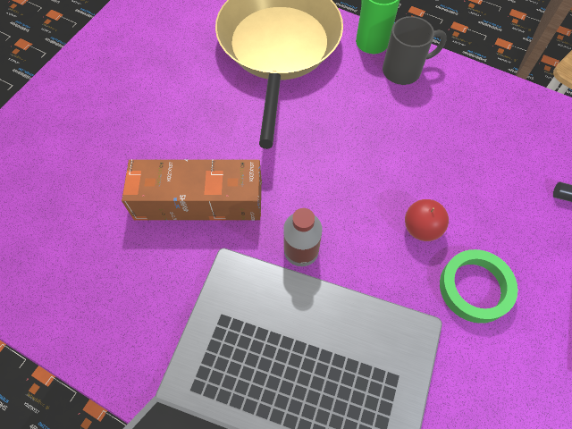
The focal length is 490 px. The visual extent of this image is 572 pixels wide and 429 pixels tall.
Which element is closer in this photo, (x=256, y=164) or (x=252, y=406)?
(x=252, y=406)

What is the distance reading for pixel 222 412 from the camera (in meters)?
0.648

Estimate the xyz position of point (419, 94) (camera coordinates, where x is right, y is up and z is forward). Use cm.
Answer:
(24.6, 22.1, 90.0)

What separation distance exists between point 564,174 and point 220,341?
628mm

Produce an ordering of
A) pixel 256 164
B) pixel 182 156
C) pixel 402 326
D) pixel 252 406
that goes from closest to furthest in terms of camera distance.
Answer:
pixel 252 406
pixel 402 326
pixel 256 164
pixel 182 156

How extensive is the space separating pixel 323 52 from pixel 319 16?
88 millimetres

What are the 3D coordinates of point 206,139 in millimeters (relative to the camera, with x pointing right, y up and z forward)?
(-140, 131, 856)

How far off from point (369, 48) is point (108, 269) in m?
0.618

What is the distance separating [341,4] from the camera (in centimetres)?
234.1

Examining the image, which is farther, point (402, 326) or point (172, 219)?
point (172, 219)

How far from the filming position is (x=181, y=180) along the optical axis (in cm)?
74.1

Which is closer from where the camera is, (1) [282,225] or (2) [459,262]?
(2) [459,262]

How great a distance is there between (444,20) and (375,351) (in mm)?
2051

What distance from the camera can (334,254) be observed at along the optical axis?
76.0cm

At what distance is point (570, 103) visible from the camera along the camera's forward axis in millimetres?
890

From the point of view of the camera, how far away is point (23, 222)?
0.786 metres

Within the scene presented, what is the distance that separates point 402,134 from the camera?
0.860m

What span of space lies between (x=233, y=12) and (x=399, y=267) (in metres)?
0.591

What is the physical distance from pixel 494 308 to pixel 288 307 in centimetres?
29.5

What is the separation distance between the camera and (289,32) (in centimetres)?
96.3

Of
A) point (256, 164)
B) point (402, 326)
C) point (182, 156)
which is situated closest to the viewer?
point (402, 326)

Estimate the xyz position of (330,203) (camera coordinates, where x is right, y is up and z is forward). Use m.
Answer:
(0.072, 0.018, 0.800)

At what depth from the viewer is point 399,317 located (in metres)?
0.704
